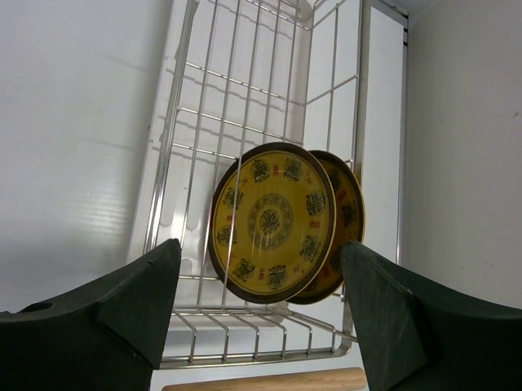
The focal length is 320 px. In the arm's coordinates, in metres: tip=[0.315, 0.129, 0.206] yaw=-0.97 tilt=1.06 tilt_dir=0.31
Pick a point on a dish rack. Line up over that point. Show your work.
Dish rack: pixel (263, 71)
Spot straight below the gripper: (168, 245)
Gap right in the picture ≈ 0.114 m
Gap up in the picture ≈ 0.228 m
Picture right, in the arm's axes = (cos(yaw), sin(yaw)) = (cos(-0.97), sin(-0.97)) = (0.565, -0.825)
Picture up, in the arm's axes = (-sin(yaw), cos(yaw)) = (0.825, 0.565)
Move = gap right × picture right + gap up × picture up = 0.114 × (0.565, -0.825) + 0.228 × (0.825, 0.565) = (0.253, 0.035) m
New position = tip + move = (0.315, 0.129) + (0.253, 0.035) = (0.568, 0.164) m
Distance to move = √(0.253² + 0.035²) = 0.255 m
Already lined up (within 0.02 m)? 0.255 ≥ 0.02, so no
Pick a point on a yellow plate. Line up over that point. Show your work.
Yellow plate: pixel (281, 219)
Spot straight below the gripper: (168, 245)
Gap right in the picture ≈ 0.087 m
Gap up in the picture ≈ 0.024 m
Picture right, in the arm's axes = (cos(yaw), sin(yaw)) = (cos(-0.97), sin(-0.97)) = (0.565, -0.825)
Picture up, in the arm's axes = (-sin(yaw), cos(yaw)) = (0.825, 0.565)
Move = gap right × picture right + gap up × picture up = 0.087 × (0.565, -0.825) + 0.024 × (0.825, 0.565) = (0.069, -0.058) m
New position = tip + move = (0.315, 0.129) + (0.069, -0.058) = (0.384, 0.071) m
Distance to move = √(0.069² + (-0.058)²) = 0.090 m
Already lined up (within 0.02 m)? 0.090 ≥ 0.02, so no
